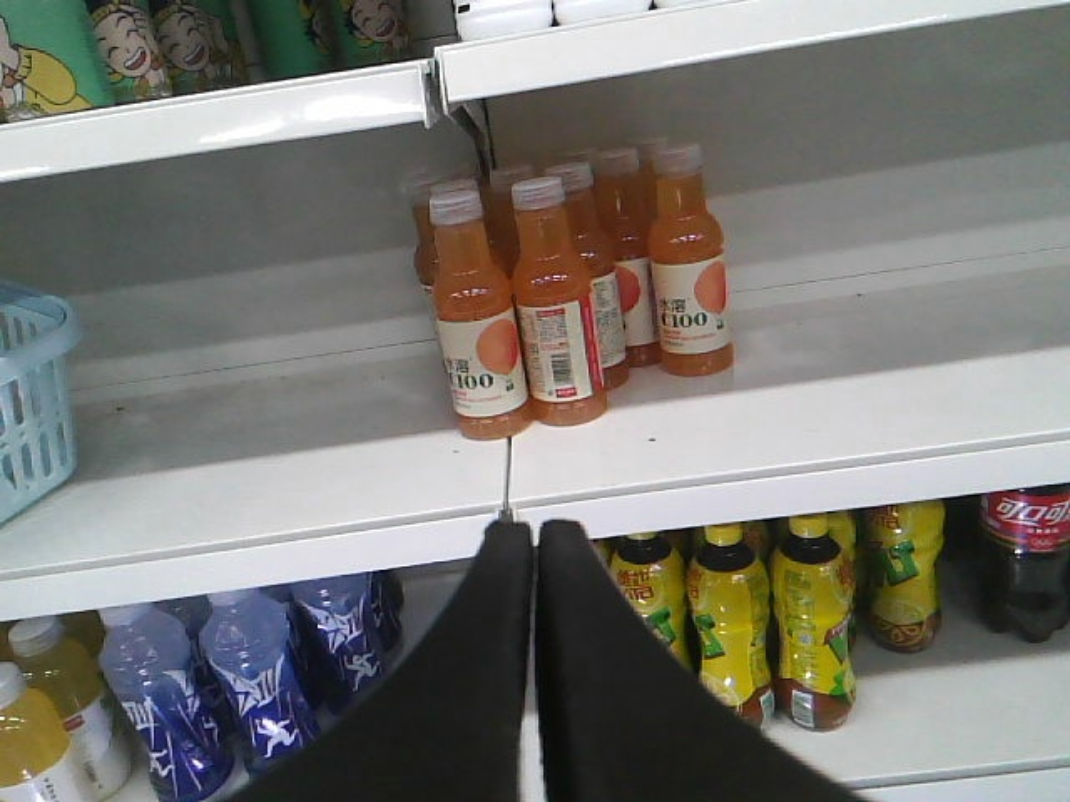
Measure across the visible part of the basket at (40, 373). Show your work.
True size: about 17.4 cm
Edges: (40, 294), (40, 497)
Size in the image = 497 - 294 = 203 px
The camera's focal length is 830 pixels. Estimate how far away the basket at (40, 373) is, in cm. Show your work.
Distance from the camera = focal length * true size / size in the image = 830 * 17.4 / 203 = 71.1 cm
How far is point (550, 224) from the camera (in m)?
0.632
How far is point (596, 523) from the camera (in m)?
0.574
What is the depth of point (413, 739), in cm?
6.6
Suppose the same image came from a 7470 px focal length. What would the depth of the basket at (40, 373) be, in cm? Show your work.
Distance from the camera = focal length * true size / size in the image = 7470 * 17.4 / 203 = 640.3 cm
